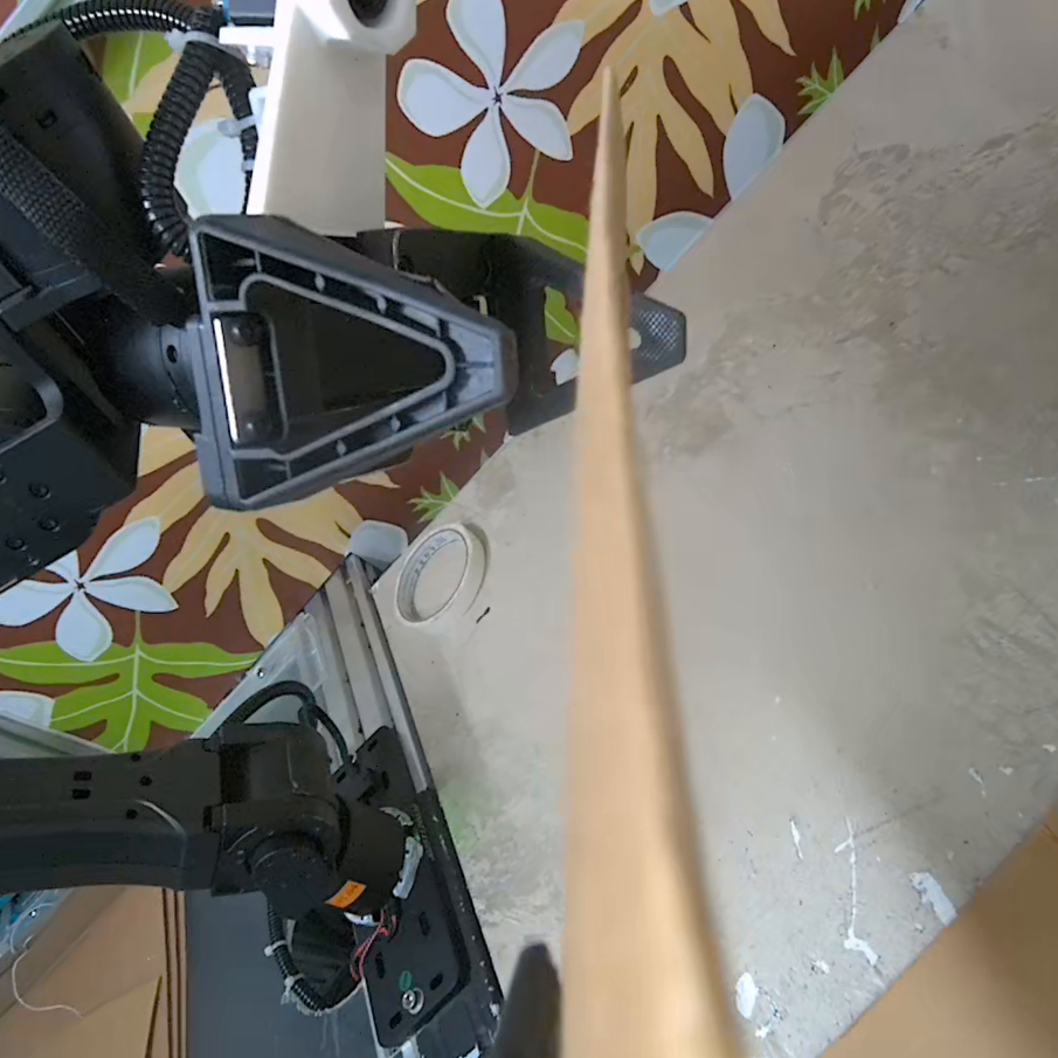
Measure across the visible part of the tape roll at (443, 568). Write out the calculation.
True size ≈ 8.7 cm
Opposite edges: (440, 526), (440, 624)
Size in the image = 624 - 526 = 98 px
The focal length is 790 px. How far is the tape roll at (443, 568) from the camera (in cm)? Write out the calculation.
Distance from the camera = focal length · true size / size in the image = 790 · 8.7 / 98 = 70.1 cm
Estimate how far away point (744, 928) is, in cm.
39.7
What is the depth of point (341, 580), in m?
0.764
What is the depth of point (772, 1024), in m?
0.369
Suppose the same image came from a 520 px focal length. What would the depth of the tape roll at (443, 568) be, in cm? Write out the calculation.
Distance from the camera = focal length · true size / size in the image = 520 · 8.7 / 98 = 46.2 cm
